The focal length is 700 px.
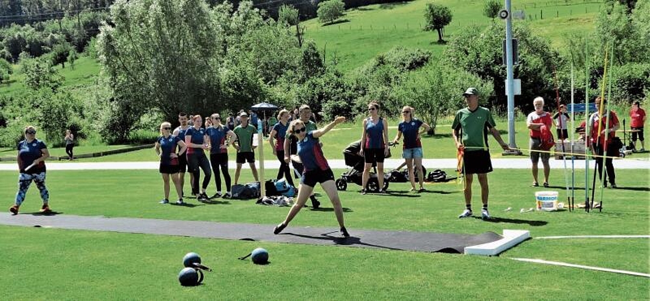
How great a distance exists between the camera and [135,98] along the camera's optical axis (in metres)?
50.8

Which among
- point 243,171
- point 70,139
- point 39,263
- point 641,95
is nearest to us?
point 39,263

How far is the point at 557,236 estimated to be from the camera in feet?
32.2

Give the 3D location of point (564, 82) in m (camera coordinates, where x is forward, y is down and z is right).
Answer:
(50.50, -4.95, 17.36)

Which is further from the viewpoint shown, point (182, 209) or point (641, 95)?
point (641, 95)

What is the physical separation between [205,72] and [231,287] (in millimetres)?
45723

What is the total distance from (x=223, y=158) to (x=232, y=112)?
3685 cm

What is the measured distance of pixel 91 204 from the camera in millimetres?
17000

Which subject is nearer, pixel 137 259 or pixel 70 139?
pixel 137 259

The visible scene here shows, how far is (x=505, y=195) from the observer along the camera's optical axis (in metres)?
14.9

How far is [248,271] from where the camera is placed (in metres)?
8.64

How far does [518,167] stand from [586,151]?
32.6 ft

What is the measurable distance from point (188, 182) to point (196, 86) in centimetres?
3110

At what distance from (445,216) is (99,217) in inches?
285

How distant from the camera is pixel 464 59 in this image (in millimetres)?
47531

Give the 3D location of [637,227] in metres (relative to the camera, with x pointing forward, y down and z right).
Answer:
(10.28, 1.13, 4.60)

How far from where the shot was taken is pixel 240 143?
1747cm

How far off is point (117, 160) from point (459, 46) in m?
34.6

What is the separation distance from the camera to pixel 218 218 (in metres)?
13.6

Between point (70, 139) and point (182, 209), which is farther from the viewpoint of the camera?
point (70, 139)

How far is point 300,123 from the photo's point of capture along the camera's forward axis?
10.7 m

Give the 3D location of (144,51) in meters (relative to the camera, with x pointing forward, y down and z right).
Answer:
(51.19, -7.27, -13.27)

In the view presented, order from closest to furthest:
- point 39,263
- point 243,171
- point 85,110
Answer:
point 39,263, point 243,171, point 85,110
